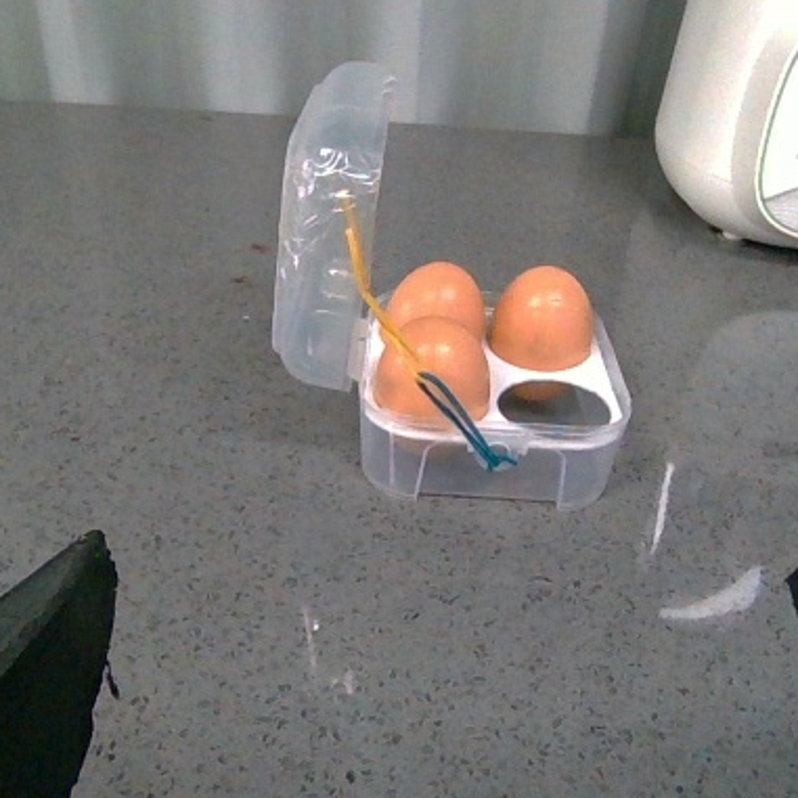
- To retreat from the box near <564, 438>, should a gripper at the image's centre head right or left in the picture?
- left
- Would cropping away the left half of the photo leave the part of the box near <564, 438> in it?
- yes
